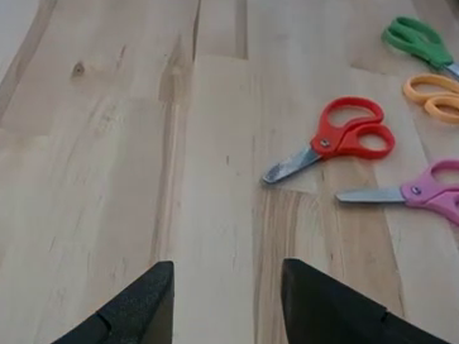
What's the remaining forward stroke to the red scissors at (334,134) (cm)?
18.6 cm
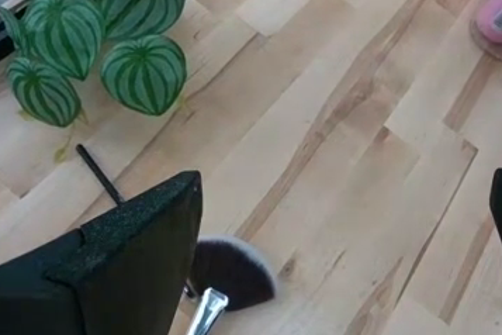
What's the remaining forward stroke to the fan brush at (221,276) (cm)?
16.1 cm
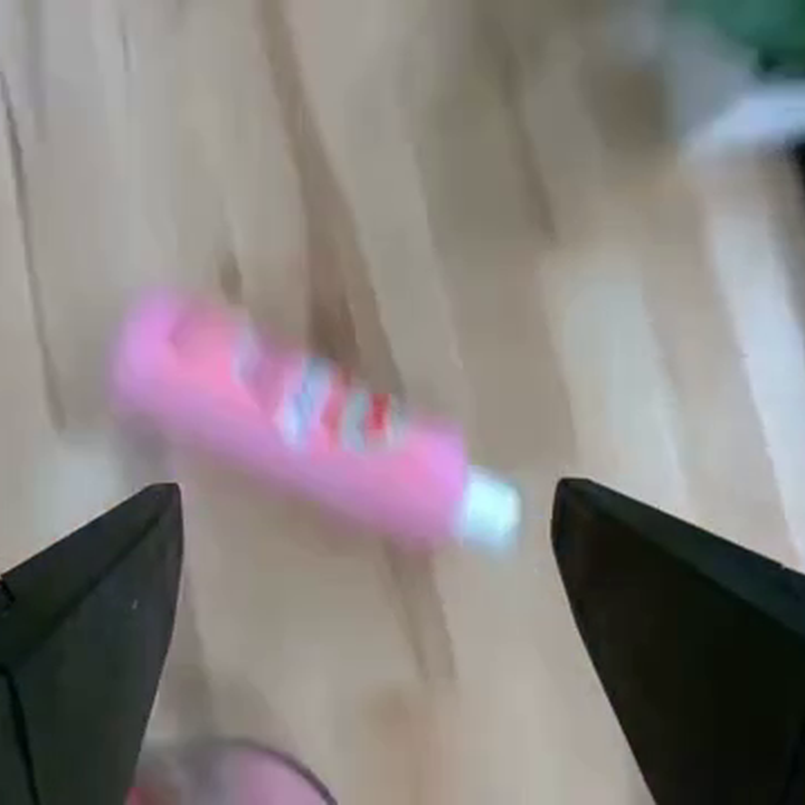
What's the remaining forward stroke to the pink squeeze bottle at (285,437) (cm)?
14.3 cm
